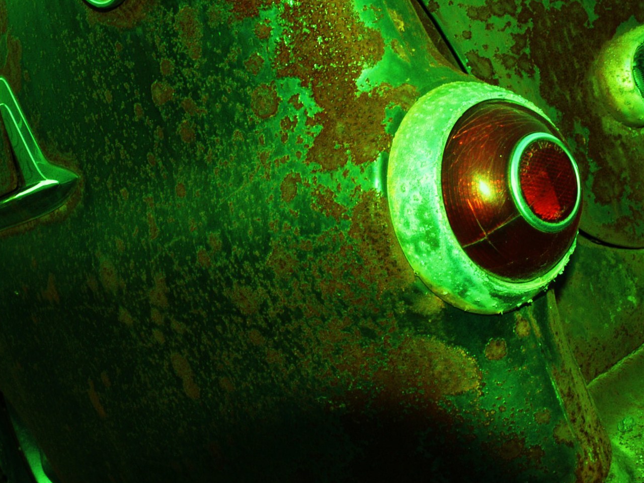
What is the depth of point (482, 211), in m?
0.59
